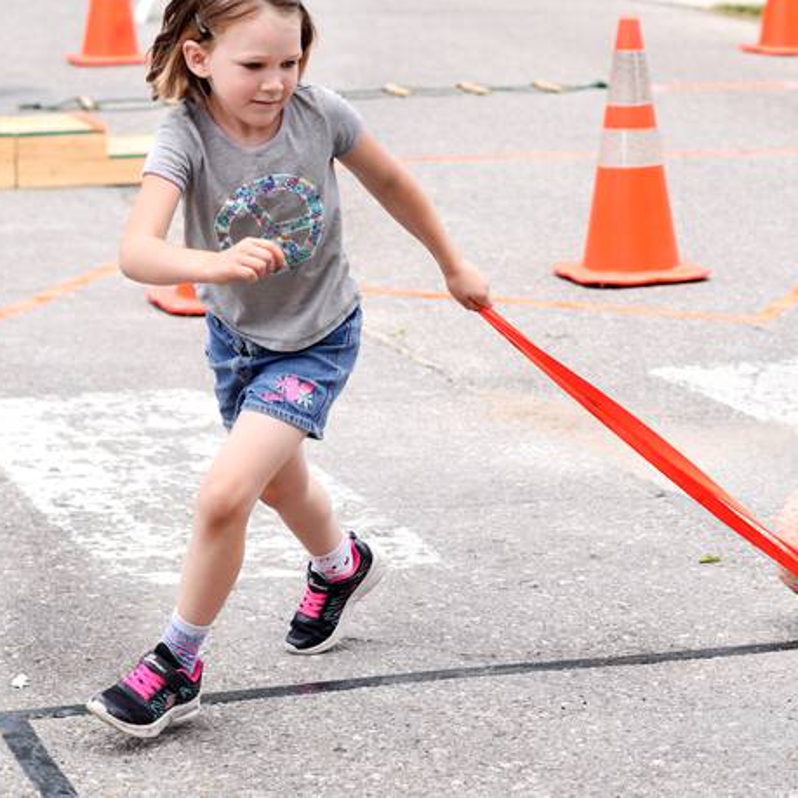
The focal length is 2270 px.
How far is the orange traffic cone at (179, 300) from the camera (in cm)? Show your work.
Opposite edges: (147, 301), (200, 299)
Physical size ≈ 17.7 cm
Size in pixels = √((200 − 147)² + (301 − 299)²) = 53 px
Depth = focal length × physical size ÷ size in pixels = 2270 × 17.7 ÷ 53 = 758.1 cm
